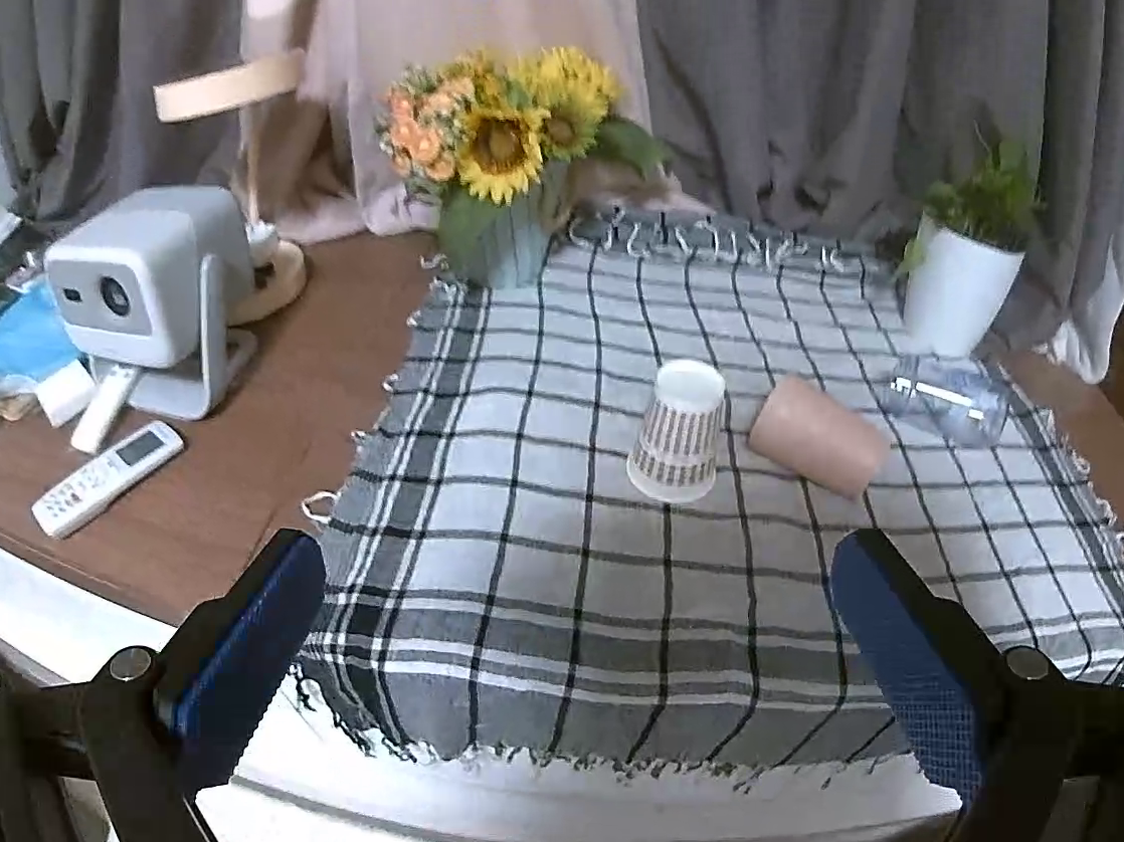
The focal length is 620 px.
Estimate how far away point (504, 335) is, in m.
0.633
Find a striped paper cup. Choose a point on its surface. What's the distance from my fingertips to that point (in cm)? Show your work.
Where the fingertips would meet: pixel (576, 518), depth ≈ 13.1 cm
Striped paper cup: pixel (678, 429), depth ≈ 43.3 cm
Forward = object depth − fingertip depth = 43.3 − 13.1 = 30.2 cm
Right of the fingertips ≈ 7.2 cm
Down from the fingertips ≈ 1.6 cm
Distance = √(forward² + right² + down²) = √(30.2² + 7.2² + 1.6²) = 31.1 cm
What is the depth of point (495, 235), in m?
0.667
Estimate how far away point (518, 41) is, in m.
0.681
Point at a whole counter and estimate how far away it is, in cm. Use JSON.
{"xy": [263, 420], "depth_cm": 51.0}
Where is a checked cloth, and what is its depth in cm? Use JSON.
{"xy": [687, 582], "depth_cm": 40.2}
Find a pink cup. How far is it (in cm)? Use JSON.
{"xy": [815, 444], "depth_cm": 45.7}
